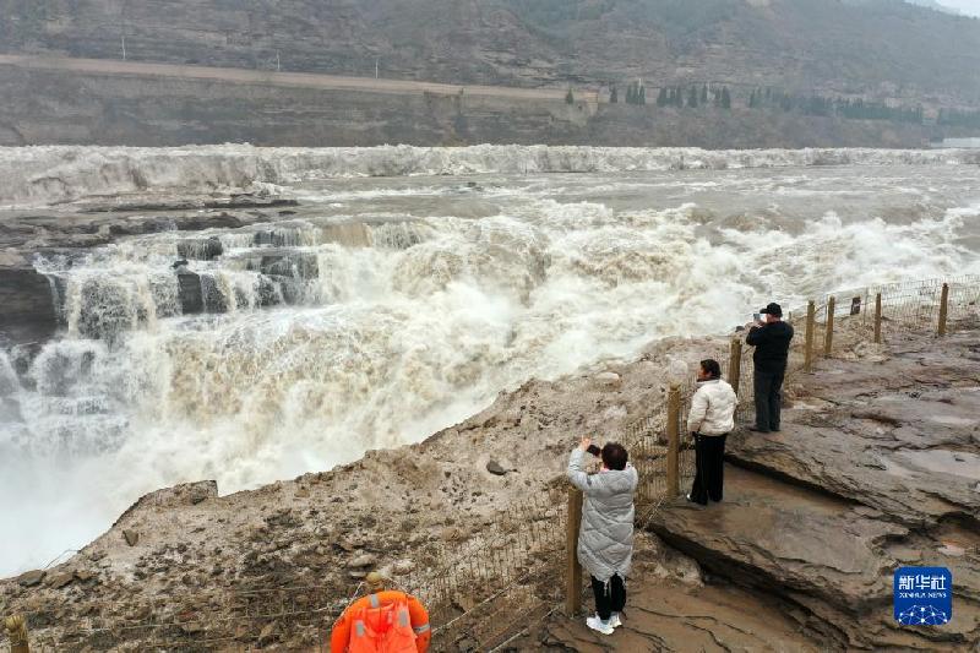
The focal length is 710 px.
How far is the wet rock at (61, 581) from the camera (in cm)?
615.6
